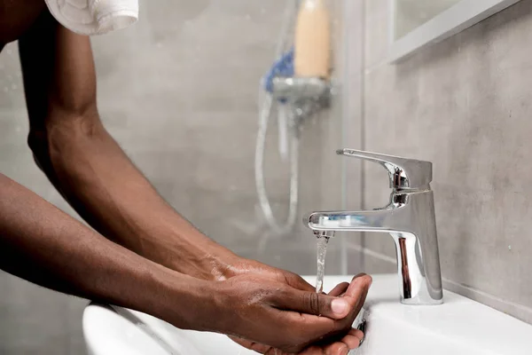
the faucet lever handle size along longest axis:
96 mm
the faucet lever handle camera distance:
889 mm
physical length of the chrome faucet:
169 mm
